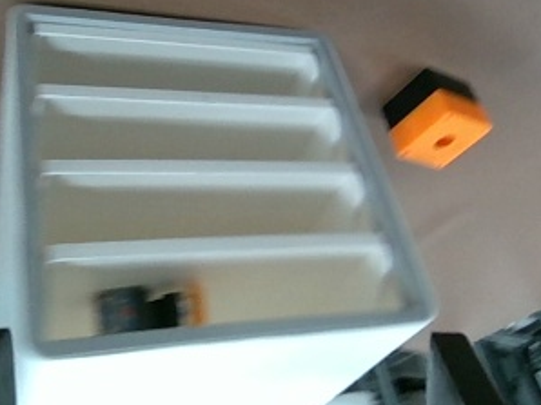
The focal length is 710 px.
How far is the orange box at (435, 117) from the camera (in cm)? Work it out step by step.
Physical size ≈ 10.4 cm
Endpoints: (396, 149), (470, 90)
Apparent size = sqrt((470 - 396)^2 + (149 - 90)^2) = 95 px
Depth = focal length * physical size / apparent size = 710 * 10.4 / 95 = 77.7 cm
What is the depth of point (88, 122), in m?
0.552
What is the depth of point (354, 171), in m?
0.579
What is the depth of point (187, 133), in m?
0.593
